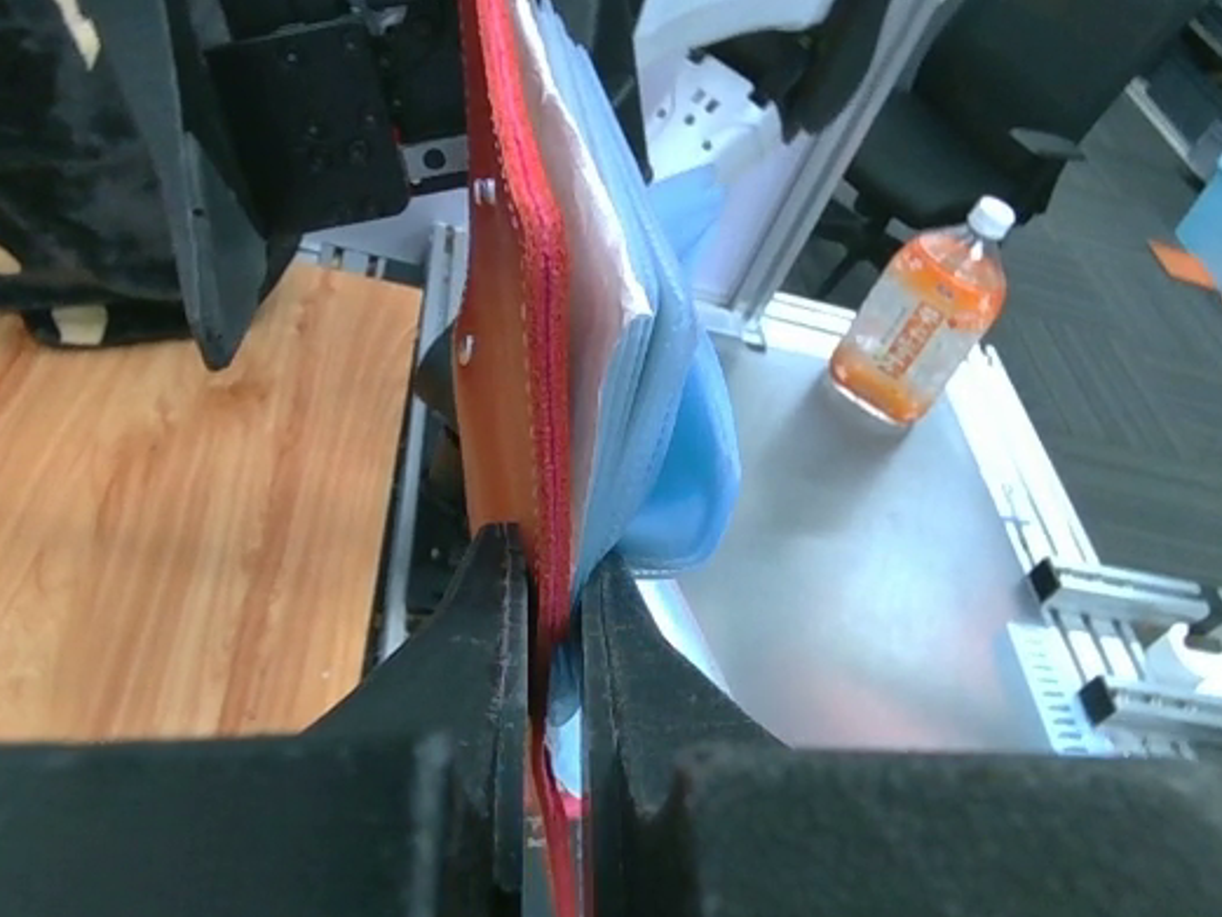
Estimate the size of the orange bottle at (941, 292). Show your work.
Actual span ≈ 20.3 cm
Edges: (861, 405), (1004, 204)
Span in pixels = √((1004 − 861)² + (405 − 204)²) = 247 px
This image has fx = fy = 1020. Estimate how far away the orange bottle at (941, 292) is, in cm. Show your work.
Depth = focal length × actual span / span in pixels = 1020 × 20.3 / 247 = 83.8 cm
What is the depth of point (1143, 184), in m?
4.16
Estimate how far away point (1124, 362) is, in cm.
299.2
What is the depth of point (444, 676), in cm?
9.3
